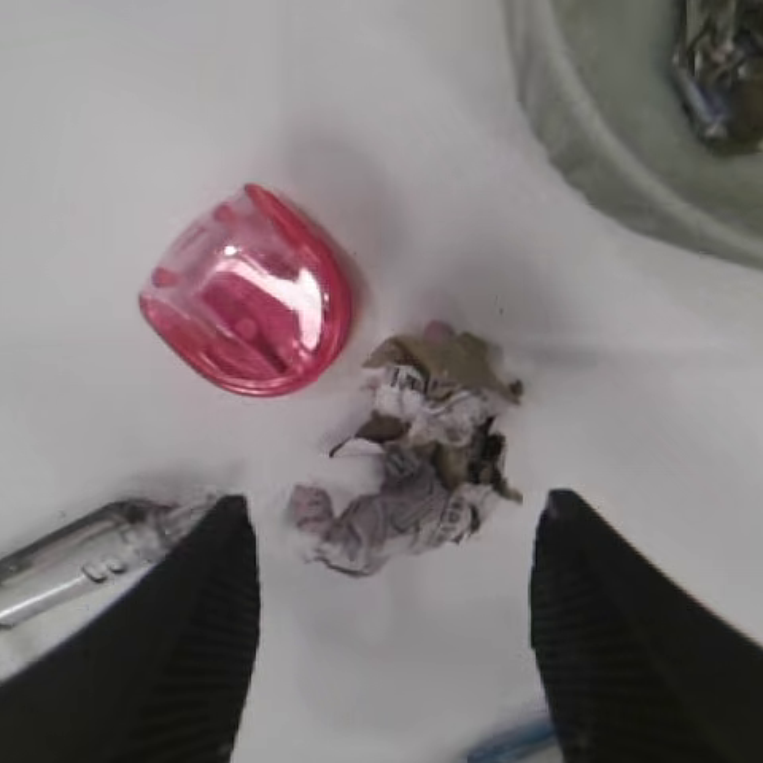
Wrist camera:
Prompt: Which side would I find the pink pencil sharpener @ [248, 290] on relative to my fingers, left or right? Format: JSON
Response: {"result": "left"}

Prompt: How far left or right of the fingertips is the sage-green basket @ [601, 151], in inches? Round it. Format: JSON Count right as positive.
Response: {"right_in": 2}

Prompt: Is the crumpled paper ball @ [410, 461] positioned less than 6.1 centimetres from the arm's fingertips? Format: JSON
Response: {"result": true}

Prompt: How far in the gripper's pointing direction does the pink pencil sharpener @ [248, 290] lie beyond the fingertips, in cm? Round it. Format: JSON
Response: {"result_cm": 5}

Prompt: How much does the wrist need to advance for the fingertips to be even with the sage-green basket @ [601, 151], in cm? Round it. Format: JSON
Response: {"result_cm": 7}

